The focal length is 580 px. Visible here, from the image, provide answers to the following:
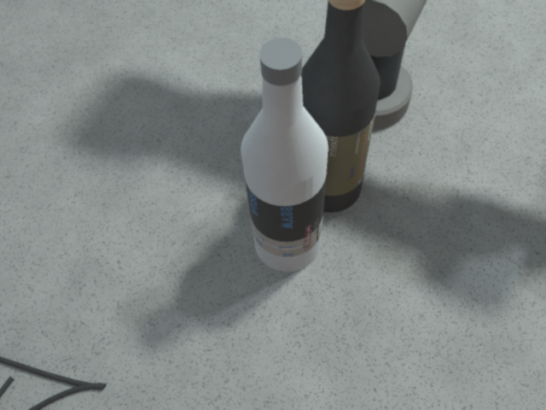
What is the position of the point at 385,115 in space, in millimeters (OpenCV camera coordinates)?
(137, -109, 719)

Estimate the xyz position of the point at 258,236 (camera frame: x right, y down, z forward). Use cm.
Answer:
(-1.5, 3.2, 60.6)

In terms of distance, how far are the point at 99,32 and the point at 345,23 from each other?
1.661ft

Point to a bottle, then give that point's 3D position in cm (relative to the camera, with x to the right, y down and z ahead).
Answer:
(285, 164), at (1.0, -3.3, 47.9)

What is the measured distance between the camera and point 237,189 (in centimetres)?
70.9

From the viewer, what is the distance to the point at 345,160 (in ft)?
1.948

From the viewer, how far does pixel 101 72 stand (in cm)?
81.1

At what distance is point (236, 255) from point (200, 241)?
46mm

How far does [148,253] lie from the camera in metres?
0.671

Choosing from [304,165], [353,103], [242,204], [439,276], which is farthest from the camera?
[242,204]

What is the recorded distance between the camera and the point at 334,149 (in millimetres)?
576

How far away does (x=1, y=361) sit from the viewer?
2.000 feet

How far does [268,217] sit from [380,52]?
9.02 inches

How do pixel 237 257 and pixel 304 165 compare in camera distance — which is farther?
pixel 237 257

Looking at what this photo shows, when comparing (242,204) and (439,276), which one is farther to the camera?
(242,204)

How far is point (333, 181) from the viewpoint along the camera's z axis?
627 mm

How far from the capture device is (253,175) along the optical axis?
498mm

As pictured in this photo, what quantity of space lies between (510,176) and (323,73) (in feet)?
1.044
